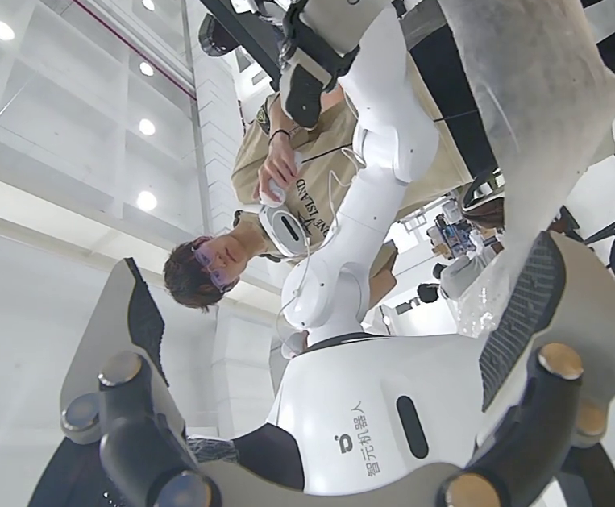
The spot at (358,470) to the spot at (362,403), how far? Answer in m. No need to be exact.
They're about 0.07m apart.
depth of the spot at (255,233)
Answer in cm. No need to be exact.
96cm or so.
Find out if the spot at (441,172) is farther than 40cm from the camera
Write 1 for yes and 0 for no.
1
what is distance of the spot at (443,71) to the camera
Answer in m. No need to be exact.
I'd estimate 0.80m.
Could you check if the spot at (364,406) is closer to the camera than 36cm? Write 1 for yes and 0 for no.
0
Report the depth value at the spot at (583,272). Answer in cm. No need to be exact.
The depth is 8cm.
